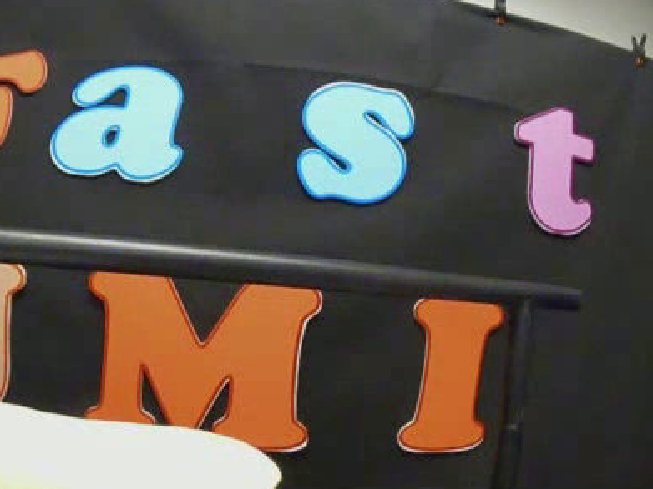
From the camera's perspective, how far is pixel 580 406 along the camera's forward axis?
87.6cm

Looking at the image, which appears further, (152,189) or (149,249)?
(152,189)

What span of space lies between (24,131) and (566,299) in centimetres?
90.7

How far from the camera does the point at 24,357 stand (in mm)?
740

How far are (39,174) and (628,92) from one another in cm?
126.7

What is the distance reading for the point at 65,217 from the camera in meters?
0.805

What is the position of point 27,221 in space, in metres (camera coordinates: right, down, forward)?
(-0.502, -0.057, 0.794)

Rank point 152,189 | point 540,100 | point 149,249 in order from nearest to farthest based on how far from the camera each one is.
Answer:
point 149,249
point 152,189
point 540,100

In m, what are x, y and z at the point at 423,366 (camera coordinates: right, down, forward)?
(0.159, 0.225, 0.835)

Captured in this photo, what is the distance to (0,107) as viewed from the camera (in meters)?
0.837

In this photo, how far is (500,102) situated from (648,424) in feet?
2.650

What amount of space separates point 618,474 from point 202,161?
1.047m

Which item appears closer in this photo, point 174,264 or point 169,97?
point 174,264

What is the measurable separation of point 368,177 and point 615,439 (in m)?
0.751

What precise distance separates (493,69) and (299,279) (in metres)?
0.916

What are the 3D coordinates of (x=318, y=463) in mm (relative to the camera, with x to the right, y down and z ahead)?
(-15, 392, 776)

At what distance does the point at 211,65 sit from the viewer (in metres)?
0.906

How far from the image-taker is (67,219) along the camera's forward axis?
0.805m

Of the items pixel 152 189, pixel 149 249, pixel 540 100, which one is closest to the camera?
pixel 149 249

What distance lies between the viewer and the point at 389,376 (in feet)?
2.699

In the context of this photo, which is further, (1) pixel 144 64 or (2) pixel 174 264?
(1) pixel 144 64

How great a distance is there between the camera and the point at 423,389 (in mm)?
827

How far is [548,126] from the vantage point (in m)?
0.982
